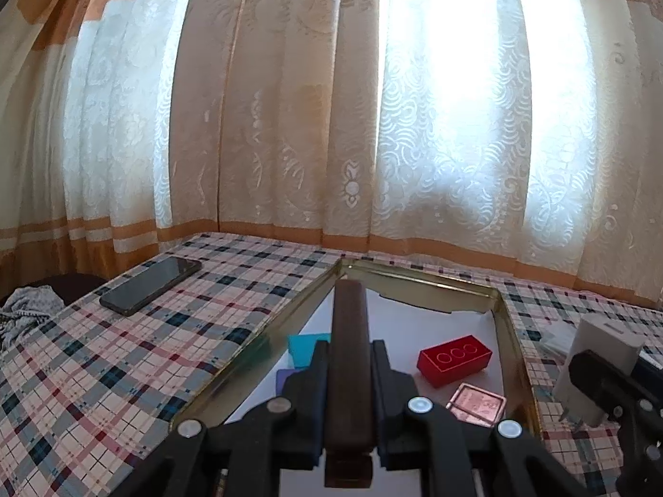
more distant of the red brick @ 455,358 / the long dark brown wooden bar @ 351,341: the red brick
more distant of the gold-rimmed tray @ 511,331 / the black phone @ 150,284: the black phone
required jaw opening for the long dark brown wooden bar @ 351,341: 1.5 centimetres
